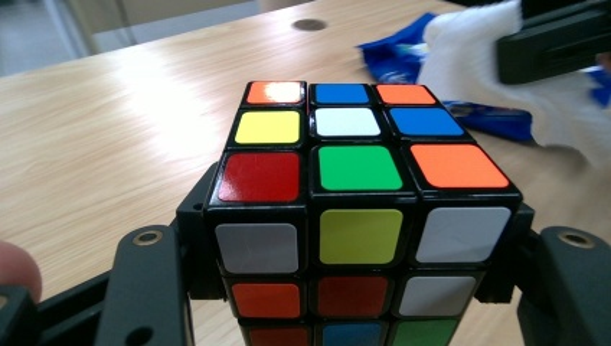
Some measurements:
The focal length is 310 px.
pixel (365, 315) camera distance	8 cm.
spatial distance pixel (464, 56) to pixel (567, 95)	6 cm.
pixel (363, 280) → pixel (397, 51) length	28 cm.
larger camera distance pixel (567, 95) or pixel (363, 280)	Pixel (567, 95).
viewer distance to pixel (48, 173)	23 cm.
greater camera distance (pixel (515, 62), pixel (397, 51))	Pixel (397, 51).
pixel (464, 56) distance from viewpoint	16 cm.
Euclidean pixel (48, 173)–pixel (515, 62)	31 cm.
